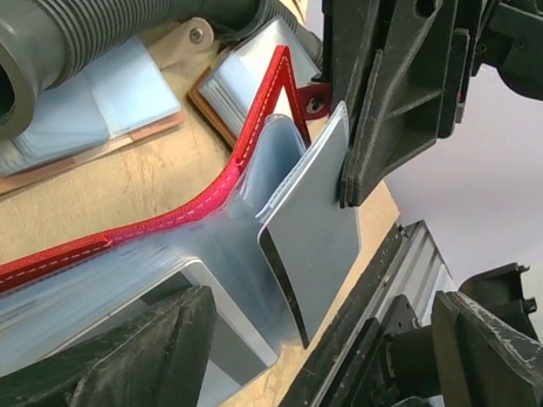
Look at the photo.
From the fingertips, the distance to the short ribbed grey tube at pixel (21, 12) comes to 0.169 meters.
